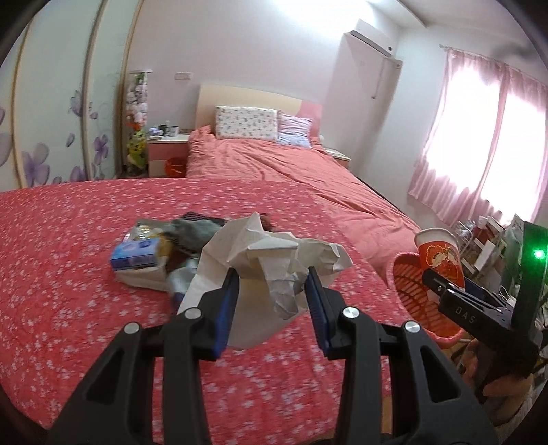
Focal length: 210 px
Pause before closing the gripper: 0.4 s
Q1. Looking at this photo, what's the depth of point [118, 197] (cm)? Leave out the unit.
A1. 36.7

Q2. Given the crumpled white paper at [274, 260] and the blue packet at [135, 257], return the one closer to the camera.
A2. crumpled white paper

Q3. Would you say point [382, 178] lies more than 190 cm from where the camera is? Return a boolean.
A3. true

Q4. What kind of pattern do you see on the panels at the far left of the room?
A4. They have a purple flower pattern on a pale background.

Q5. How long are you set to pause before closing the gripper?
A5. I'm set to pause for 0.4 s before closing the gripper.

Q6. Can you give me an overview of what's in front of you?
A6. My black gripper fingers are over a bed or table surface covered with a red patterned cloth, with a crumpled whitish item and a few other objects lying on it. Behind them are pillows against a pale headboard, and a bright window with pink curtains is on the right. On the right there is also a red round container and another black device with finger-like parts.

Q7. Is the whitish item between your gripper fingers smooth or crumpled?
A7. Crumpled

Q8. How long would a straight line from point [286, 150] to point [161, 353] be (cm)? Leave out the unit.
A8. 196.3

